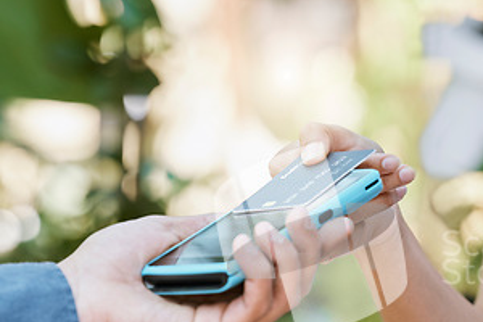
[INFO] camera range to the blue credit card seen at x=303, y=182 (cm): 79.4
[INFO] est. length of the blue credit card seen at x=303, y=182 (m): 0.085
